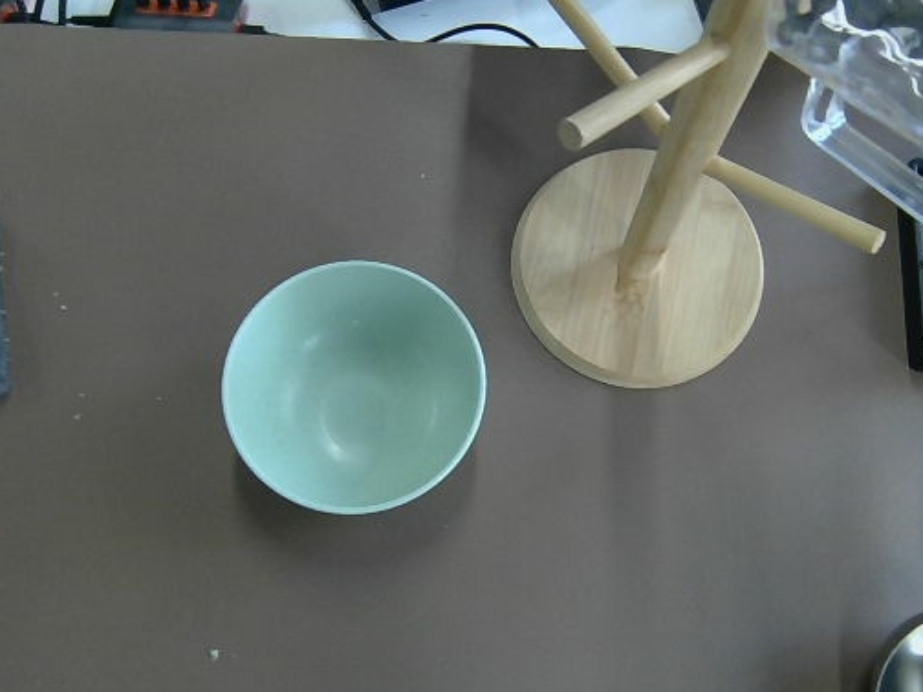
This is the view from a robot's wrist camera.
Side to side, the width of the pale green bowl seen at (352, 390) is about 0.133 m.
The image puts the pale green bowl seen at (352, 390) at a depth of 0.480 m.
